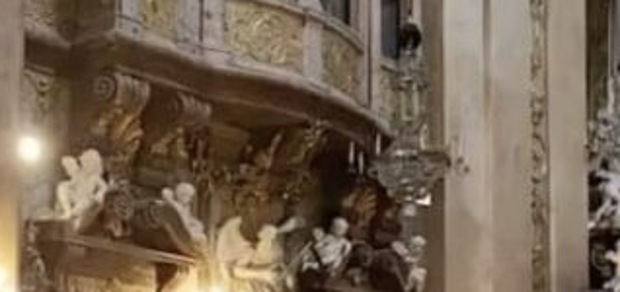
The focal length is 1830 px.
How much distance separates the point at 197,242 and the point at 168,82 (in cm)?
132

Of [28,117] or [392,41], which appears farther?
[392,41]

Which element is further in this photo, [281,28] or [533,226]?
[533,226]

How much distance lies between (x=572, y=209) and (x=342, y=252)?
556 centimetres

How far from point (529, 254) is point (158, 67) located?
728 centimetres

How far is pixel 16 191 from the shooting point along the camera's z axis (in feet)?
40.5

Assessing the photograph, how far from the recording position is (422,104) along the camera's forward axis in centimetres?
1816

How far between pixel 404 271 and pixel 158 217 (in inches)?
161

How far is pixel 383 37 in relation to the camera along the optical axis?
17.6m

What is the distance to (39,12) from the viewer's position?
13.2 metres

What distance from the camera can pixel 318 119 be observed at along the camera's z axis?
1543cm

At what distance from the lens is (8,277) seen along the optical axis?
12.1 m

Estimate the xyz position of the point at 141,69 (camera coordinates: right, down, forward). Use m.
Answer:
(-1.24, -0.57, 13.54)

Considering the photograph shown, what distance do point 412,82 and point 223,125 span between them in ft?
10.4

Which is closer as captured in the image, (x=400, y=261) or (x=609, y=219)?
(x=400, y=261)

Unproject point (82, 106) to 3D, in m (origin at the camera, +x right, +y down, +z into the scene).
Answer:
(-1.68, -0.30, 13.54)

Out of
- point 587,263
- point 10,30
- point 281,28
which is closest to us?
point 10,30

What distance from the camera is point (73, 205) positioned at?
13.1 m

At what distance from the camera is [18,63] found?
12459 mm

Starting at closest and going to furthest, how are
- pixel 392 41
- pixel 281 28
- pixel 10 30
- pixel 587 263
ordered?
pixel 10 30 → pixel 281 28 → pixel 392 41 → pixel 587 263

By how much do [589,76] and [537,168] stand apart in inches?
177

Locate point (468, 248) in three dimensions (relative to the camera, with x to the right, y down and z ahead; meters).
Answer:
(1.60, 1.03, 18.65)

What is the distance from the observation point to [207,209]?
15278 millimetres
